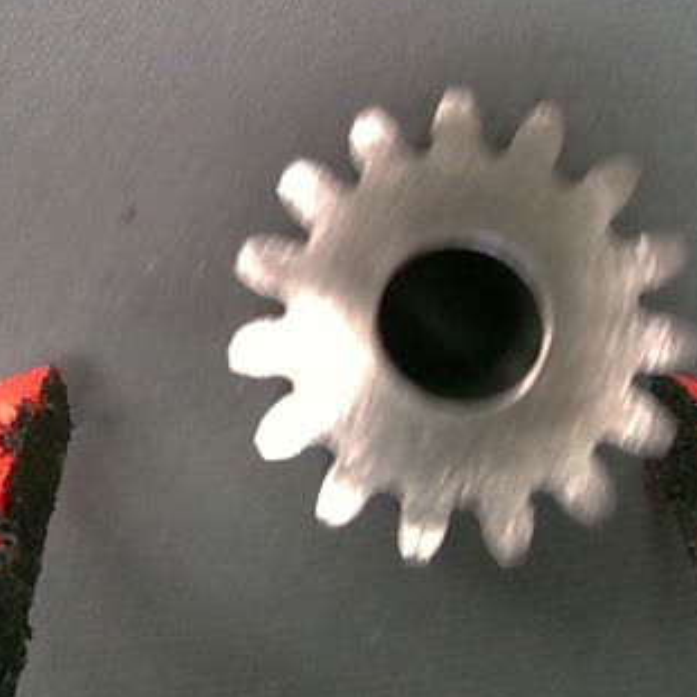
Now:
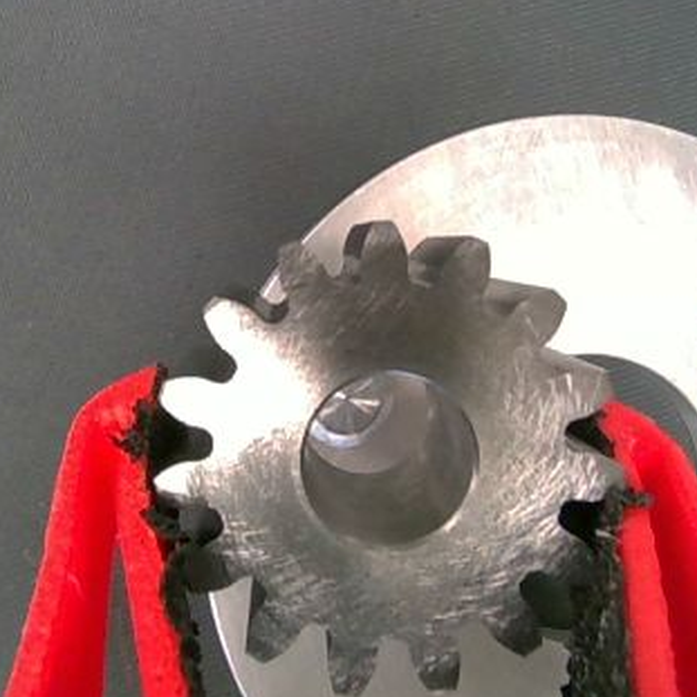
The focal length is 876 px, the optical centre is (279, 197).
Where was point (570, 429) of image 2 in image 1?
on the gripper
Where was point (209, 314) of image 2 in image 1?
moved
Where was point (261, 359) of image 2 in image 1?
moved
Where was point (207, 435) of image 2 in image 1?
moved
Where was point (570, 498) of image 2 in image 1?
on the gripper
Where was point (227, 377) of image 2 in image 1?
moved
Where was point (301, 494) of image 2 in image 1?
moved
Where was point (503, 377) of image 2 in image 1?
moved
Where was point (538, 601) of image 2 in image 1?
on the gripper
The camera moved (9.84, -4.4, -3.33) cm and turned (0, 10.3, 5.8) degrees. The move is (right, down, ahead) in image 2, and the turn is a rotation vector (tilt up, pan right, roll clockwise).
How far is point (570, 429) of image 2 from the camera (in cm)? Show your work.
Same point in image 1: it moves with the camera, so can't triangulate
Depth by eye ≈ 8.0 cm
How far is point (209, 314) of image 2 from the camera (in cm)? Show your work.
Same point in image 1: it moved, so can't triangulate
Depth by eye ≈ 7.9 cm
